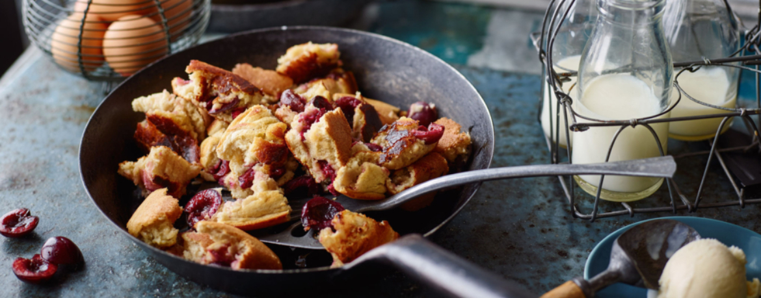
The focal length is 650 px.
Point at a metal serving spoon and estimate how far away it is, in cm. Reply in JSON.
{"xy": [474, 177], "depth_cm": 36.1}
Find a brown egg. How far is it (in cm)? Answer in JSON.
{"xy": [133, 43], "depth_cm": 55.2}
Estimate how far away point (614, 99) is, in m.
0.400
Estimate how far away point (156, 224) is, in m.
0.382
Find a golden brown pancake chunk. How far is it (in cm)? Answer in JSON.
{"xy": [253, 149], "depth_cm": 40.5}
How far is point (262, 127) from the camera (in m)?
0.420
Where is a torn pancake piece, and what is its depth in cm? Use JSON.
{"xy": [156, 219], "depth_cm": 38.0}
